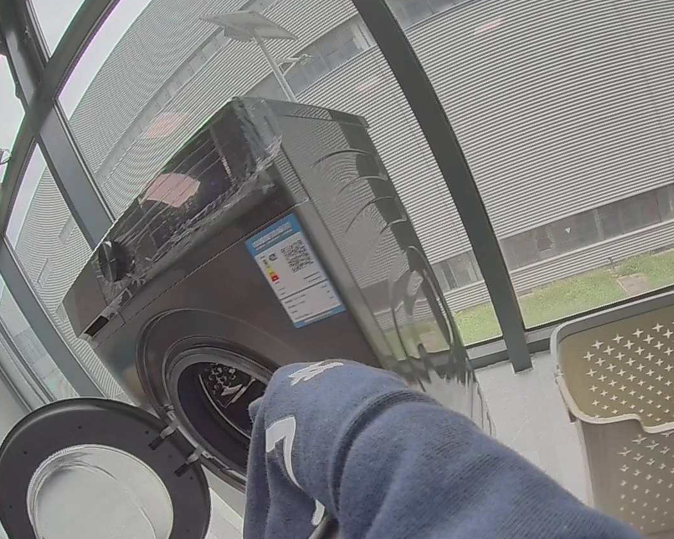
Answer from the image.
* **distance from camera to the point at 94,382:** 88.2 in.
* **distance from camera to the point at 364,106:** 37.7 in.
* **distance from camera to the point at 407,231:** 24.0 in.
